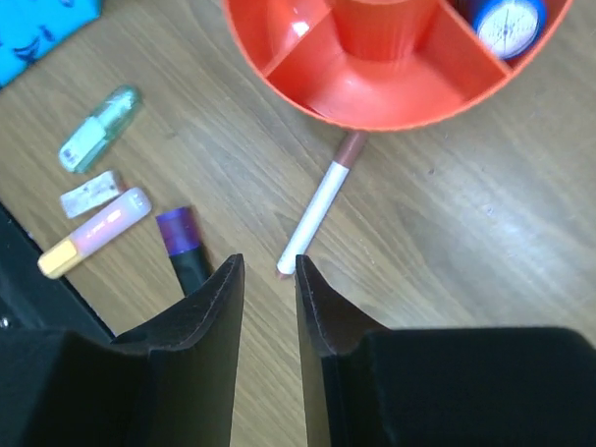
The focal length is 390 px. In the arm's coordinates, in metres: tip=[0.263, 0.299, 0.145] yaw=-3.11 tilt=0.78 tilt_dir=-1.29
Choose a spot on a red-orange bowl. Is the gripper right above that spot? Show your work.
Red-orange bowl: pixel (355, 93)
Spot straight below the gripper: (319, 220)
Error right in the image ≈ 0.027 m
Error up in the image ≈ 0.082 m
Image right, in the arm's axes = (cos(yaw), sin(yaw)) = (cos(-3.11), sin(-3.11)) = (-1.000, -0.032)
Image up, in the arm's axes = (-sin(yaw), cos(yaw)) = (0.032, -1.000)
Move = error right × image right + error up × image up = 0.027 × (-1.000, -0.032) + 0.082 × (0.032, -1.000) = (-0.024, -0.083) m
Target = tip + move = (0.263, 0.299) + (-0.024, -0.083) = (0.239, 0.216) m
Distance to move = √((-0.024)² + (-0.083)²) = 0.086 m
Lined up (within 0.02 m)? 0.086 ≥ 0.02, so no
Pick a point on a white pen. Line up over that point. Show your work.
White pen: pixel (318, 210)
Spot straight below the gripper: (319, 220)
Error right in the image ≈ -0.001 m
Error up in the image ≈ 0.007 m
Image right, in the arm's axes = (cos(yaw), sin(yaw)) = (cos(-3.11), sin(-3.11)) = (-1.000, -0.032)
Image up, in the arm's axes = (-sin(yaw), cos(yaw)) = (0.032, -1.000)
Move = error right × image right + error up × image up = -0.001 × (-1.000, -0.032) + 0.007 × (0.032, -1.000) = (0.001, -0.007) m
Target = tip + move = (0.263, 0.299) + (0.001, -0.007) = (0.264, 0.292) m
Distance to move = √(0.001² + (-0.007)²) = 0.007 m
Lined up to begin with (within 0.02 m)? 0.007 < 0.02, so yes
